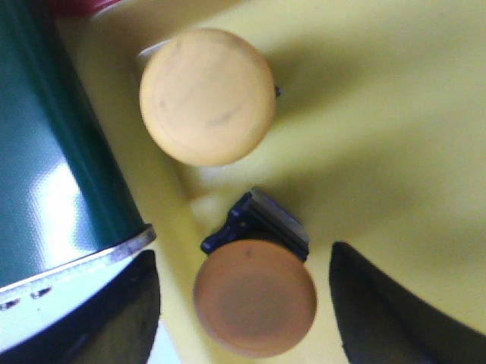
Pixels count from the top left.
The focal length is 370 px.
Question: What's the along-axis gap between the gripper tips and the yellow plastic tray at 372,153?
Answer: About 3.0 in

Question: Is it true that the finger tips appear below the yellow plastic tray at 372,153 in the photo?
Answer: Yes

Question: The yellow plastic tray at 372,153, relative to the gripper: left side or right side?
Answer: Right

